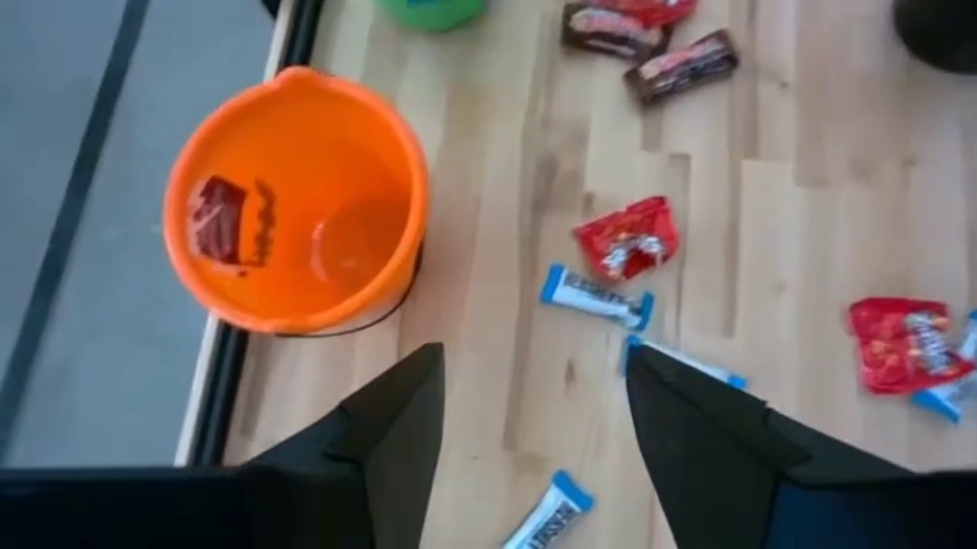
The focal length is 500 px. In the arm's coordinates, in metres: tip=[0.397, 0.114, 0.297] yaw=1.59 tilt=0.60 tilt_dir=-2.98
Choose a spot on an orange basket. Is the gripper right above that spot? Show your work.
Orange basket: pixel (296, 205)
Going straight down, the gripper lands at: (544, 392)
Error right in the picture ≈ -0.197 m
Error up in the picture ≈ 0.150 m
Picture right, in the arm's axes = (cos(yaw), sin(yaw)) = (cos(1.59), sin(1.59)) = (-0.019, 1.000)
Picture up, in the arm's axes = (-sin(yaw), cos(yaw)) = (-1.000, -0.019)
Move = error right * picture right + error up * picture up = -0.197 * (-0.019, 1.000) + 0.150 * (-1.000, -0.019) = (-0.146, -0.200) m
New position = tip + move = (0.397, 0.114) + (-0.146, -0.200) = (0.251, -0.086) m
Distance to move = sqrt((-0.146)^2 + (-0.200)^2) = 0.248 m
Lined up (within 0.02 m)? 0.248 >= 0.02, so no
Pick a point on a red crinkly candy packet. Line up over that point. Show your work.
Red crinkly candy packet: pixel (901, 327)
Going straight down, the gripper lands at: (544, 392)
Error right in the picture ≈ 0.267 m
Error up in the picture ≈ 0.045 m
Picture right, in the arm's axes = (cos(yaw), sin(yaw)) = (cos(1.59), sin(1.59)) = (-0.019, 1.000)
Picture up, in the arm's axes = (-sin(yaw), cos(yaw)) = (-1.000, -0.019)
Move = error right * picture right + error up * picture up = 0.267 * (-0.019, 1.000) + 0.045 * (-1.000, -0.019) = (-0.050, 0.266) m
New position = tip + move = (0.397, 0.114) + (-0.050, 0.266) = (0.347, 0.380) m
Distance to move = sqrt((-0.050)^2 + 0.266^2) = 0.271 m
Lined up already (within 0.02 m)? 0.271 >= 0.02, so no
